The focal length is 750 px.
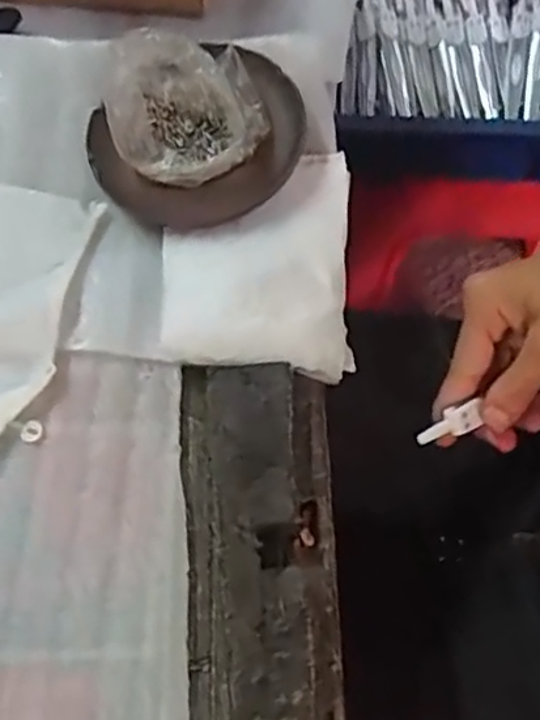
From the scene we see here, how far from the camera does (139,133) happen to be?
0.418m

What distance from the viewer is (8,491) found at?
0.344 m

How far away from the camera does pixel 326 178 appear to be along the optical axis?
0.419 meters

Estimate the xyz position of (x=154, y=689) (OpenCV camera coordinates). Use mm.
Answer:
(-48, 139, 304)

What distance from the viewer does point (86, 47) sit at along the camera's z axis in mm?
443

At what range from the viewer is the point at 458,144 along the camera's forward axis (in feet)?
1.923

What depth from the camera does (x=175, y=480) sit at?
349mm

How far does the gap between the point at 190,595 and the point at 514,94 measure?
476 mm

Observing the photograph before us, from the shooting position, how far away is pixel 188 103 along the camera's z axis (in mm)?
422

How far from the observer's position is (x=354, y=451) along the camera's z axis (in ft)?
1.601

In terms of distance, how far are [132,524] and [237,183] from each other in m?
0.191

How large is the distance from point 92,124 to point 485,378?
0.252 metres

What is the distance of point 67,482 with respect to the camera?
34.9cm

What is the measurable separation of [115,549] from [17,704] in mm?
76

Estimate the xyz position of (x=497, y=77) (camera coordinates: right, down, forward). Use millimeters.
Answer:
(179, -218, 614)

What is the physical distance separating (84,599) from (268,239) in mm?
198

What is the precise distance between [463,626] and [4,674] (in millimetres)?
247

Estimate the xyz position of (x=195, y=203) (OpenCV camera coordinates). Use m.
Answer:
(-0.040, -0.082, 0.411)
